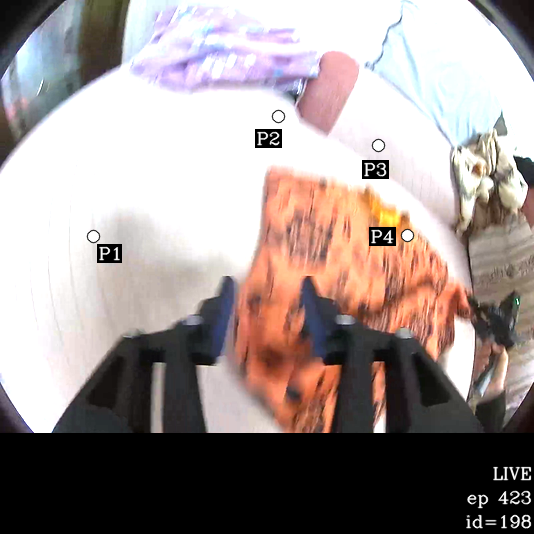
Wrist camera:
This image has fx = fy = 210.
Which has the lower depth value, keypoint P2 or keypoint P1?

Keypoint P1.

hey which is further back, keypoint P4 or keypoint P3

Keypoint P3.

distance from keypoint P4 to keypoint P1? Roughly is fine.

0.53 metres.

